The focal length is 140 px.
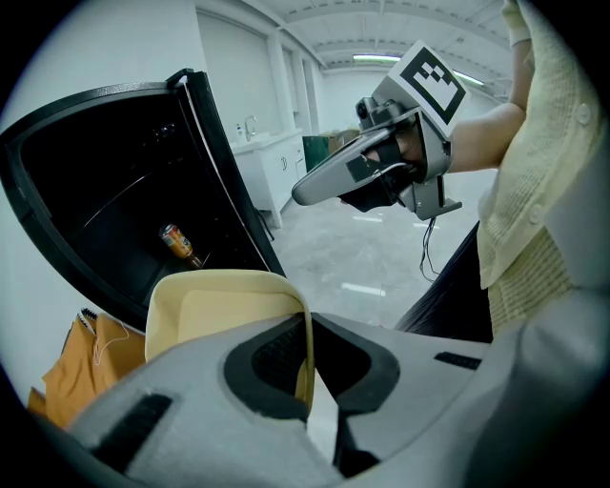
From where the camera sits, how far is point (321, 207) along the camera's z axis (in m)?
1.628

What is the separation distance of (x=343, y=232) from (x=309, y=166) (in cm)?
163.1

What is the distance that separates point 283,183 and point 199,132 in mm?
1186

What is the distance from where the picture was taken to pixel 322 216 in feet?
4.903

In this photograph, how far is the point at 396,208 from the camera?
144.4cm

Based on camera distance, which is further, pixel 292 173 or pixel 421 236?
pixel 292 173

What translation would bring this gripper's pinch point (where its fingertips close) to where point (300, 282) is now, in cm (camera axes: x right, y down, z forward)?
(-4.0, 21.9, 87.4)

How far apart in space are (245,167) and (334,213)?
968 mm

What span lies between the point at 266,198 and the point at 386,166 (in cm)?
124.9

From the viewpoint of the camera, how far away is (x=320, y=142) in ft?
6.537

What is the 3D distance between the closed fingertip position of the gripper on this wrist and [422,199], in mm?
168

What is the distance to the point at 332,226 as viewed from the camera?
136.3 cm

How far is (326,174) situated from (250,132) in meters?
1.767

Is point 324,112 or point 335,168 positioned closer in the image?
point 335,168

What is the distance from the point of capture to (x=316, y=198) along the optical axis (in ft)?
0.453

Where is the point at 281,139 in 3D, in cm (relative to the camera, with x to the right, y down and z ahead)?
(-21.7, -95.9, 115.0)

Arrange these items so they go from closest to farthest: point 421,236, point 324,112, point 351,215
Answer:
point 421,236, point 351,215, point 324,112

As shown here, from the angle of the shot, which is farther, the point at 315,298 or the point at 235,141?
the point at 235,141

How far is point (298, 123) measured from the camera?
9.803 feet

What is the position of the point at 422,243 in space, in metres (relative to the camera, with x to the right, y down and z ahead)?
(1.015, -0.001, 1.047)

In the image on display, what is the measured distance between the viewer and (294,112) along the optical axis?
2.784m

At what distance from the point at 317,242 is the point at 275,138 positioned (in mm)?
970

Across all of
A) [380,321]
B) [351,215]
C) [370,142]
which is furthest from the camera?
[351,215]

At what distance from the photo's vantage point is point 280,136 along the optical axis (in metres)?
1.118

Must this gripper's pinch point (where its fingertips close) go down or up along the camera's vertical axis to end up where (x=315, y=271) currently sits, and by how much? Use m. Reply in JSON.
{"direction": "down", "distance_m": 0.148}

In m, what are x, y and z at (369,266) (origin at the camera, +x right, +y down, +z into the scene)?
(0.465, 0.166, 0.991)

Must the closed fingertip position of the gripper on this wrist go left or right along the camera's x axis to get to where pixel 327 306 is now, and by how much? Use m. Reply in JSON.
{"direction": "right", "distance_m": 0.128}
